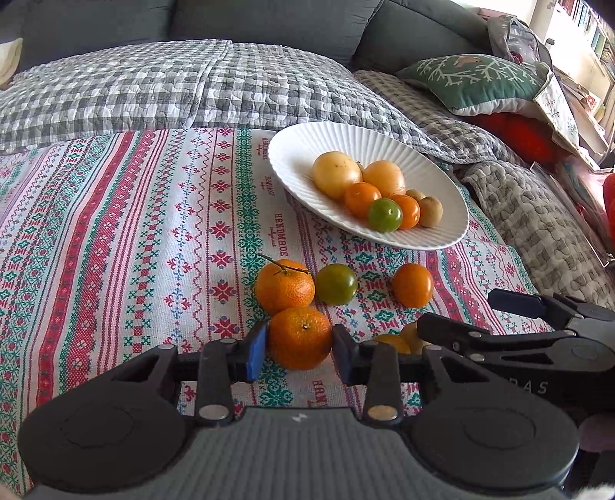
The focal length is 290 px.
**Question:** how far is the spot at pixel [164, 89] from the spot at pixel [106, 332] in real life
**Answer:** 30.7 cm

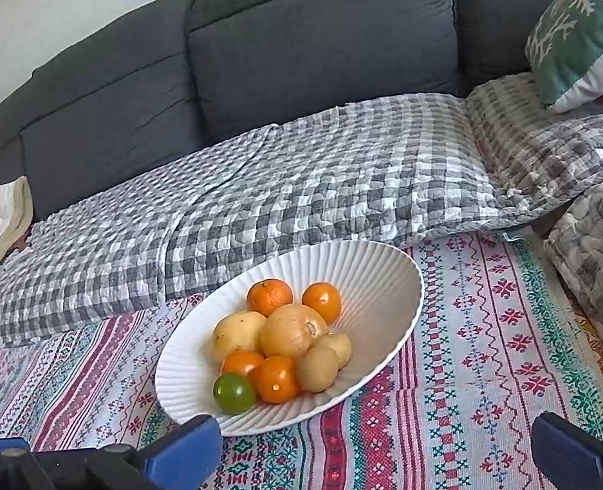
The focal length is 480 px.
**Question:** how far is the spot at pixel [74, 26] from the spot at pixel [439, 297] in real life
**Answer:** 139.9 cm

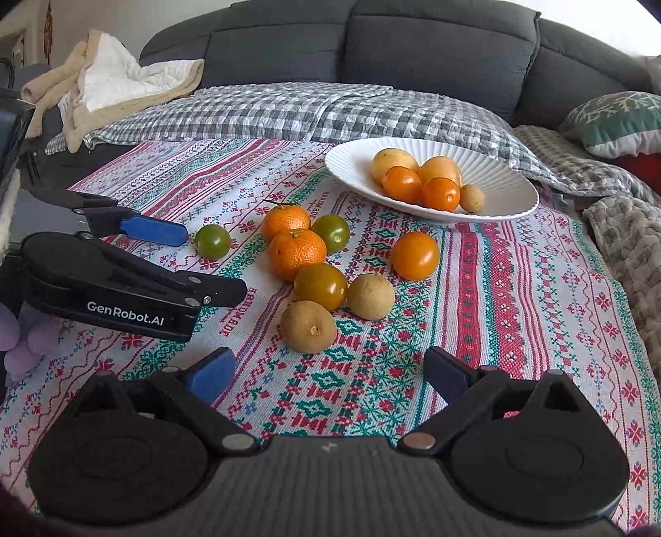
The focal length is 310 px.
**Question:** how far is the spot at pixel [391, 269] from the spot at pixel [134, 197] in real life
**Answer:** 31.8 cm

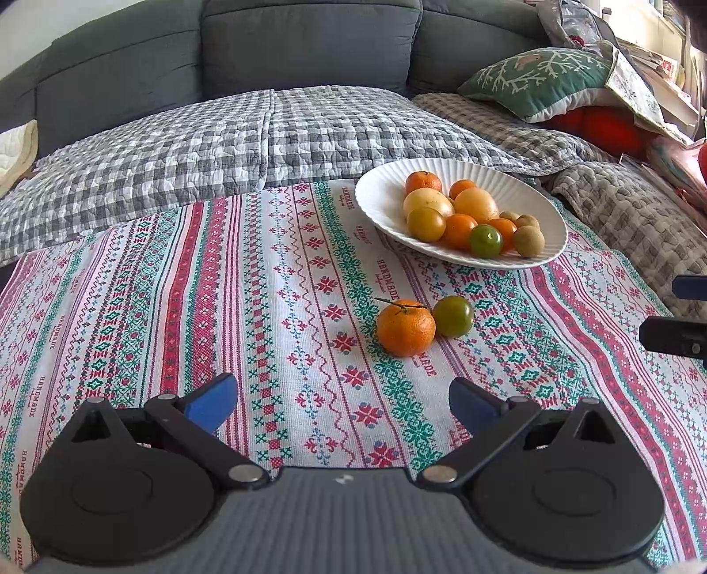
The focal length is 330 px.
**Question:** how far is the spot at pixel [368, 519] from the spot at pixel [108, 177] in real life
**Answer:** 48.0 cm

